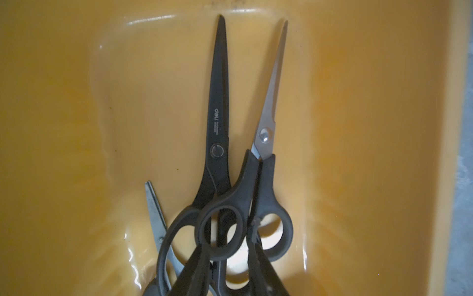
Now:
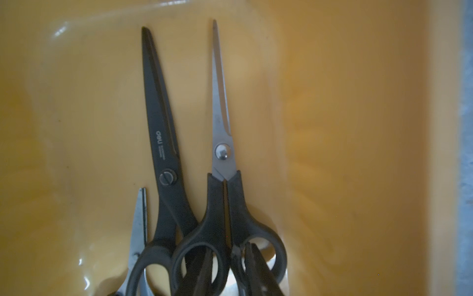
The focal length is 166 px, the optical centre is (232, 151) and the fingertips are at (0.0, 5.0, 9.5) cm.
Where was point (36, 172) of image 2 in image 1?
[91, 153]
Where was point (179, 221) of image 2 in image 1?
[217, 189]
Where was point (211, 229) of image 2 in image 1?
[240, 197]
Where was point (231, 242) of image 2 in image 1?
[256, 213]
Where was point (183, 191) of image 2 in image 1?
[226, 166]
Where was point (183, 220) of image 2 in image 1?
[221, 190]
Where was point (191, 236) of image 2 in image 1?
[223, 198]
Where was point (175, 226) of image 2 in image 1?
[213, 192]
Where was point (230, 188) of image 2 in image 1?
[264, 166]
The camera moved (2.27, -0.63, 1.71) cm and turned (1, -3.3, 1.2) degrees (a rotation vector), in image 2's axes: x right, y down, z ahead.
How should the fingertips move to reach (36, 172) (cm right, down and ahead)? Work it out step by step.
In image 1: (91, 153)
Lens distortion: small
Corrected for the turn = (91, 153) rotated by (-1, 3.3, -1.2) degrees = (107, 158)
Shift in x = 107 - 36 = 71 px
Pixels from centre = 107 - 232 = -125 px
Depth = (focal length · move right - pixels from centre · move ahead) / shift = (166 · 2.27 - (-125) · 1.71) / 71 = (376.82 - (-213.75)) / 71 = 590.57 / 71 = 8.3 cm
Right of the camera = (x - centre x) · depth / focal length = (36 - 232) · 8.3 / 166 = -9.8 cm
Down from the camera = (y - centre y) · depth / focal length = (172 - 151) · 8.3 / 166 = 1.1 cm
Offset = (right, down, depth) - fingertips = (-9.8, 1.1, 8.3) - (0.0, 5.0, 9.5) = (-9.8, -3.9, -1.2) cm
Between the fingers? no
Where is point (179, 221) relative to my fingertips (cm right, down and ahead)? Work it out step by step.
In image 1: (217, 189)
Lens distortion: small
Corrected for the turn = (217, 189) rotated by (-1, 3.3, -1.2) degrees = (227, 192)
Shift in x = 227 - 179 = 48 px
Pixels from centre = 227 - 232 = -5 px
Depth = (focal length · move right - pixels from centre · move ahead) / shift = (166 · 2.27 - (-5) · 1.71) / 48 = (376.82 - (-8.55)) / 48 = 385.37 / 48 = 8.0 cm
Right of the camera ≈ -2.6 cm
Down from the camera ≈ 3.2 cm
Offset = (right, down, depth) - fingertips = (-2.6, 3.2, 8.0) - (0.0, 5.0, 9.5) = (-2.6, -1.8, -1.5) cm
Between the fingers? no
